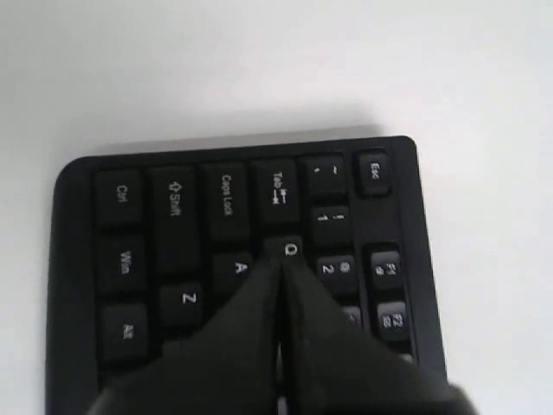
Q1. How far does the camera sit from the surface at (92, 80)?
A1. 17.3cm.

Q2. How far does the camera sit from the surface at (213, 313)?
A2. 15.2cm.

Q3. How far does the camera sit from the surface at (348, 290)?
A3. 15.7cm.

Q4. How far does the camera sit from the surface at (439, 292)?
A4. 18.0cm.

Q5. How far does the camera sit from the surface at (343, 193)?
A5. 16.2cm.

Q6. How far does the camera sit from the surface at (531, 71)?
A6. 19.9cm.

